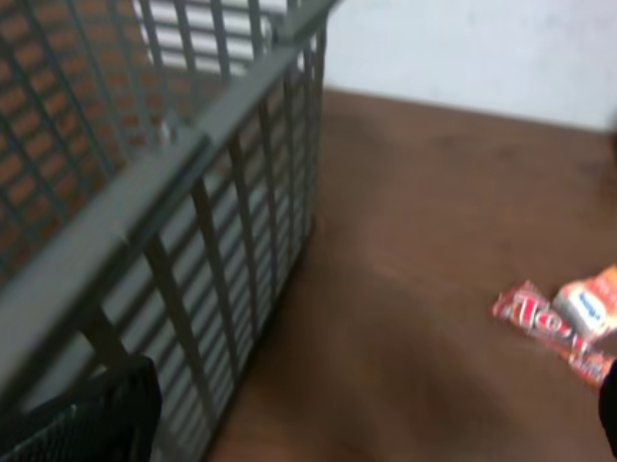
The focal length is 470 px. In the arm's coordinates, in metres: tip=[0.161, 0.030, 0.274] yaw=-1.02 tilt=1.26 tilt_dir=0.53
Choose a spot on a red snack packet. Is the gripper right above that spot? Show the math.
Red snack packet: pixel (521, 306)
Going straight down, the gripper lands: below the picture
Offset right in the picture ≈ 0.151 m
Offset up in the picture ≈ 0.209 m
Picture right, in the arm's axes = (cos(yaw), sin(yaw)) = (cos(-1.02), sin(-1.02)) = (0.523, -0.852)
Picture up, in the arm's axes = (-sin(yaw), cos(yaw)) = (0.852, 0.523)
Move = offset right · picture right + offset up · picture up = 0.151 · (0.523, -0.852) + 0.209 · (0.852, 0.523) = (0.257, -0.019) m
New position = tip + move = (0.161, 0.030) + (0.257, -0.019) = (0.418, 0.011) m
Distance to move = √(0.257² + (-0.019)²) = 0.258 m
Lined up (within 0.02 m)? 0.258 ≥ 0.02, so no
